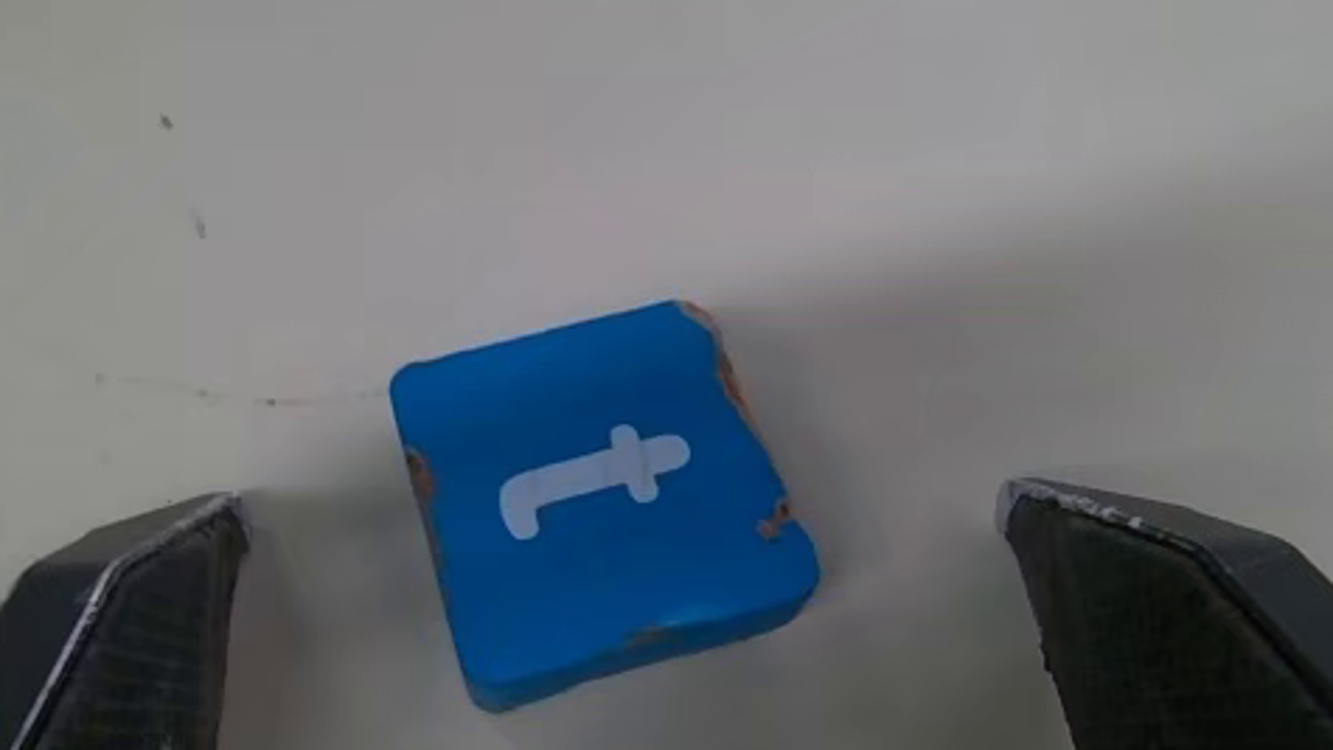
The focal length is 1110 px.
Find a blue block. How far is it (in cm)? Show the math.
Location: (615, 532)
Endpoints: (554, 331), (653, 659)
Span in pixels = sqrt((653 - 554)**2 + (659 - 331)**2) = 343 px
Physical span ~ 3.2 cm
Depth = focal length * physical span / span in pixels = 1110 * 3.2 / 343 = 10.4 cm
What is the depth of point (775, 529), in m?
0.096
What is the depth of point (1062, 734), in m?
0.097
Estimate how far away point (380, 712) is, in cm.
10.1
